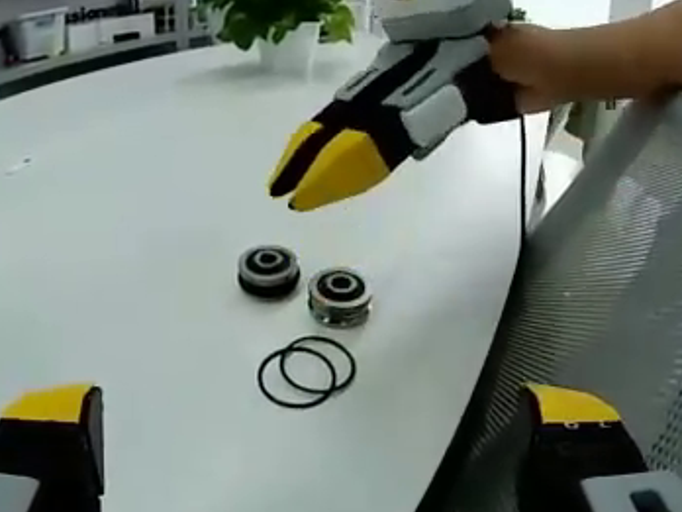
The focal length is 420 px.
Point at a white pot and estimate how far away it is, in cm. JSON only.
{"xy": [289, 57], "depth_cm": 93.0}
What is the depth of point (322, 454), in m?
0.18
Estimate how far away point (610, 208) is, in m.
0.25
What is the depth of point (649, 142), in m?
0.24
